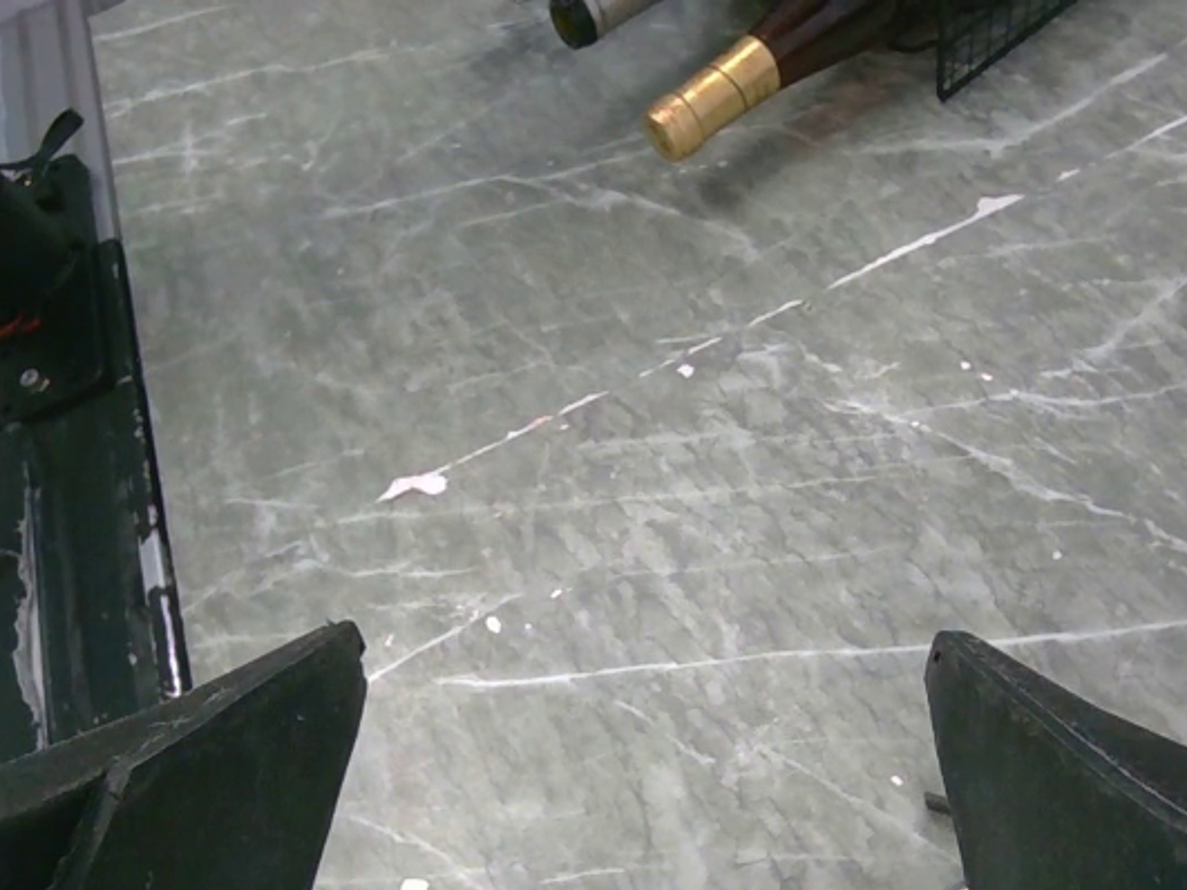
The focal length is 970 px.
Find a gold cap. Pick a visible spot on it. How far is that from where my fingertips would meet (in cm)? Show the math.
Where the fingertips would meet: at (639, 654), depth ≈ 14.9 cm
Gold cap: at (734, 83), depth ≈ 44.8 cm
Forward = object depth − fingertip depth = 44.8 − 14.9 = 29.9 cm
Right of the fingertips ≈ 3.2 cm
Down from the fingertips ≈ -22.6 cm
Distance = √(forward² + right² + down²) = √(29.9² + 3.2² + (-22.6)²) = 37.6 cm
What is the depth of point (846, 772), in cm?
34.8
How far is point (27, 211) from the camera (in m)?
0.51
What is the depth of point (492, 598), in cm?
40.9
